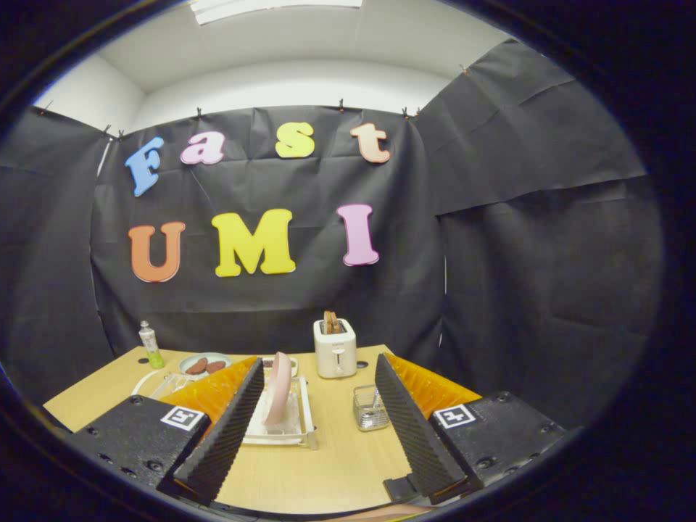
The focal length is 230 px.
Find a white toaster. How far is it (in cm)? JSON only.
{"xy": [335, 345], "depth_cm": 66.2}
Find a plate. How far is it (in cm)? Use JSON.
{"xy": [213, 356], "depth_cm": 78.3}
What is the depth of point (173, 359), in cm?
73.8
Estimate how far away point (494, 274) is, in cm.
70.6
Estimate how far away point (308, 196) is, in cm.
98.1
